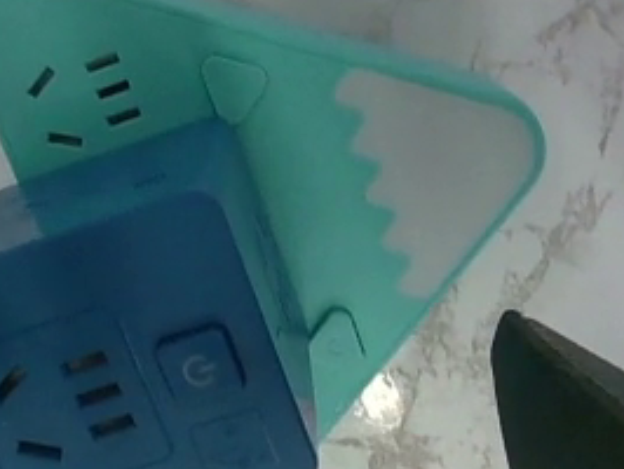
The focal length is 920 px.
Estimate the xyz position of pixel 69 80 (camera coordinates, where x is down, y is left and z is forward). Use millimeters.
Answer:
(-33, 53, 197)

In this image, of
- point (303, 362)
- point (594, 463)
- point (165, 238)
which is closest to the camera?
point (594, 463)

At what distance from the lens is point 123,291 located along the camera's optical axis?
0.150m

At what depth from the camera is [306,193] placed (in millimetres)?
208

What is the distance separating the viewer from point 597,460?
111 millimetres

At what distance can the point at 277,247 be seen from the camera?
206 millimetres

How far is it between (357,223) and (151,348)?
7.2 centimetres

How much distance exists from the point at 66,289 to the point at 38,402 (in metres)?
0.022

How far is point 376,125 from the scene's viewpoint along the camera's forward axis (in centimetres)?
20.6

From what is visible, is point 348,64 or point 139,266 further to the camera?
point 348,64

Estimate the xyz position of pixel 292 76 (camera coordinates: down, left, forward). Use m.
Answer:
(-0.034, 0.005, 0.201)

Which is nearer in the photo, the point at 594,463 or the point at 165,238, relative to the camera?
the point at 594,463

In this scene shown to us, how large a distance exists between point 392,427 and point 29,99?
146mm

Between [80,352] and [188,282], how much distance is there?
0.023m

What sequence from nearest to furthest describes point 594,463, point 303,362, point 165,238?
1. point 594,463
2. point 165,238
3. point 303,362

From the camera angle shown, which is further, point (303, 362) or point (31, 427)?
point (303, 362)

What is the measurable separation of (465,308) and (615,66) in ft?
0.266

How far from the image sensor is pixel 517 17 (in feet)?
0.843

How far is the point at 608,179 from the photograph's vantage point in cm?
27.7

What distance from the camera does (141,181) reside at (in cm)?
16.2

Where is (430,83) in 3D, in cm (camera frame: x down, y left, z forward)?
(-3.3, -2.6, 20.5)

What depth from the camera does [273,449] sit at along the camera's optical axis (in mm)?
160

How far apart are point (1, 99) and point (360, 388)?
0.108m
